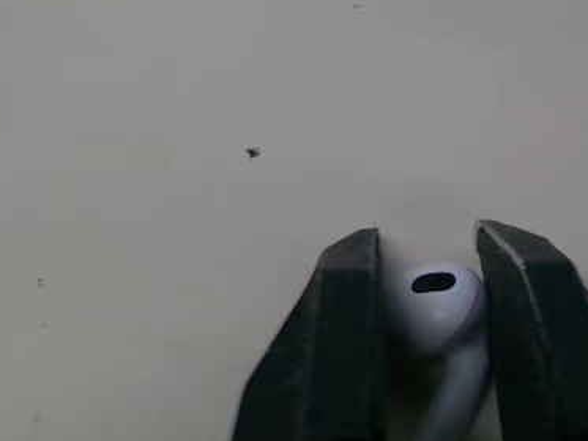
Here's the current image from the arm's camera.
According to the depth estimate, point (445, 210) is 104 millimeters from the camera.
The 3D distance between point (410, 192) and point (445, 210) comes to 7 millimeters.
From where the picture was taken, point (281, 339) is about 73 millimeters away.
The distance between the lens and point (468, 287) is 85 millimeters.
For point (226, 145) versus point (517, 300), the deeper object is point (226, 145).
